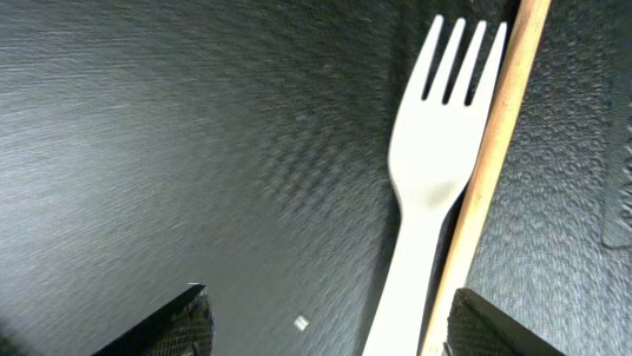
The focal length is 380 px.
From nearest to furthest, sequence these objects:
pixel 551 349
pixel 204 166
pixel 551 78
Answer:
pixel 551 349
pixel 551 78
pixel 204 166

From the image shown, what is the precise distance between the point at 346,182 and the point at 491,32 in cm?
6.0

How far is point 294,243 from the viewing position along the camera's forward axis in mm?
134

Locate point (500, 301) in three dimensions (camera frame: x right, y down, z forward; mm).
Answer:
(66, 44, 135)

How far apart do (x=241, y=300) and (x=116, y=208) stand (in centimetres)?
5.6

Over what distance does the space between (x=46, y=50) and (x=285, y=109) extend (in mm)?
74

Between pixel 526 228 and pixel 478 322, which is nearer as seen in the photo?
pixel 478 322

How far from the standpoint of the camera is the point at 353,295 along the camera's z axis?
140mm

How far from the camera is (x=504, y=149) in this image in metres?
0.11

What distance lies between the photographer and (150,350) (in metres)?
0.07

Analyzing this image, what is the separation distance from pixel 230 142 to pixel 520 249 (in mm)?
102

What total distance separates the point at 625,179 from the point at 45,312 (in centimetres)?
21.7

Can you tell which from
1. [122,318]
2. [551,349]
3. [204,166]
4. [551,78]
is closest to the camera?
[551,349]

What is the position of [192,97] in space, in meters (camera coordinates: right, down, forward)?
(-0.037, -0.025, 0.117)

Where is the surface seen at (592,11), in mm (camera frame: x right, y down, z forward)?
(73, -44, 95)

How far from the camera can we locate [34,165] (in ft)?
0.44

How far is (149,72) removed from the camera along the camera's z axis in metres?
0.12

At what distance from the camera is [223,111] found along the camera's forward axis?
118 millimetres

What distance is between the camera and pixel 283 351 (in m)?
0.15

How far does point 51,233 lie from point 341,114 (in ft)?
0.38

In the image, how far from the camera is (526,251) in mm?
126

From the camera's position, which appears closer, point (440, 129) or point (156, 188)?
point (440, 129)

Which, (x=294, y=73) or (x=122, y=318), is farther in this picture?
(x=122, y=318)
